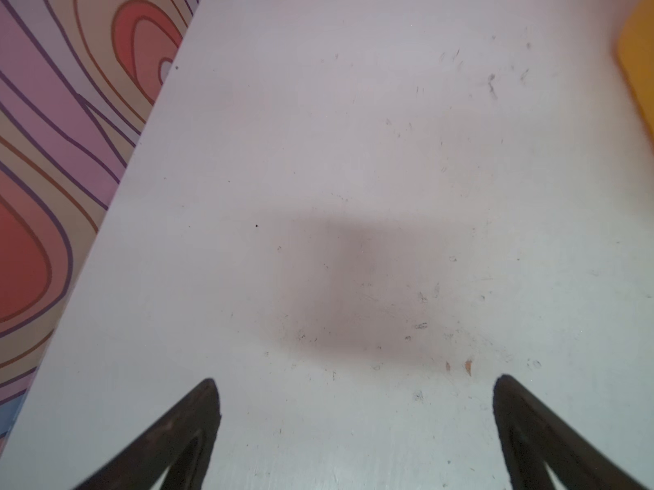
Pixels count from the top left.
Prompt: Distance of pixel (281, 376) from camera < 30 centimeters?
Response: yes

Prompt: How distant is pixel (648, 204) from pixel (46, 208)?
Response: 48.0 centimeters

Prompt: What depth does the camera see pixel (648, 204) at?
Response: 16.1 centimeters

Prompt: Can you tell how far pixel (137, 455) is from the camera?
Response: 6.8 centimeters

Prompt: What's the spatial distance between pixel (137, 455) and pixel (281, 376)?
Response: 12.6 centimeters

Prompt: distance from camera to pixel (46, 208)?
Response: 27.5 centimeters

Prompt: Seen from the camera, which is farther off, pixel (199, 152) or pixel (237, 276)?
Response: pixel (199, 152)

